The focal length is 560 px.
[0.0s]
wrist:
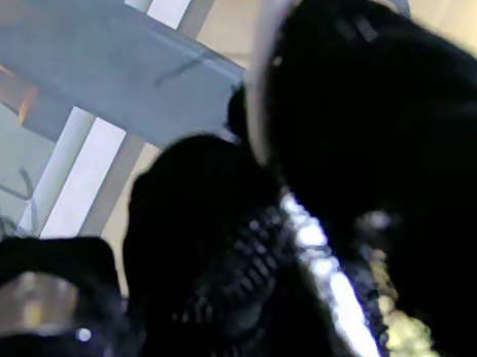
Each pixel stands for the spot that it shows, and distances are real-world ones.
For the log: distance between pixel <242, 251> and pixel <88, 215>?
37.0 centimeters

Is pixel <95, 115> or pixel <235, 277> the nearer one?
pixel <235, 277>

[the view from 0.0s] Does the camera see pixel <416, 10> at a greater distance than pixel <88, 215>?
yes

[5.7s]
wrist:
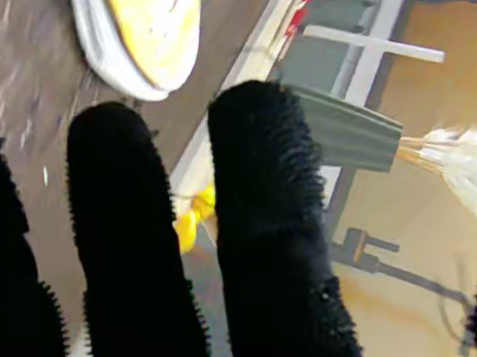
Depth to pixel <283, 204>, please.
9.7 centimeters

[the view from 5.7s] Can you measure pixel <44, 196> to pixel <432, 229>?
47.4 centimeters

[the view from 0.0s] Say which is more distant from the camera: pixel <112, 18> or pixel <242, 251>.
pixel <112, 18>

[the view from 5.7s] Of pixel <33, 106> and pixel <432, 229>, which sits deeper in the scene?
pixel <432, 229>

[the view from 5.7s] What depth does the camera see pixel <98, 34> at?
30.7 centimeters

